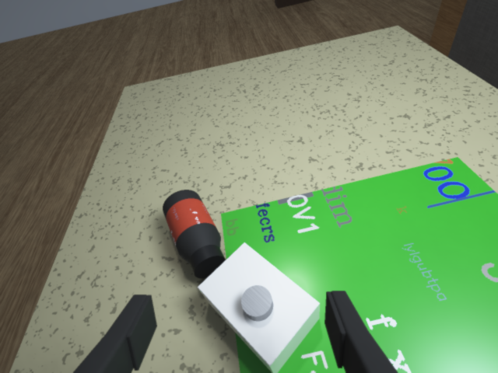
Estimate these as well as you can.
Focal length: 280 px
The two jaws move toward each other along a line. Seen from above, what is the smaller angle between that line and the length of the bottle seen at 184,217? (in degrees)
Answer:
63
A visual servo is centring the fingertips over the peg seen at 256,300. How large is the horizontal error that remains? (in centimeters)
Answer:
3
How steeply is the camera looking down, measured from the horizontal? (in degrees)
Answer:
46
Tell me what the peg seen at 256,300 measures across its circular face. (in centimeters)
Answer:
2
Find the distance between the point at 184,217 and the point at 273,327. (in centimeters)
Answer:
13
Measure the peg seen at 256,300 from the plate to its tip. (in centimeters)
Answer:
1
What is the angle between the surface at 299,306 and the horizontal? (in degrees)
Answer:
0
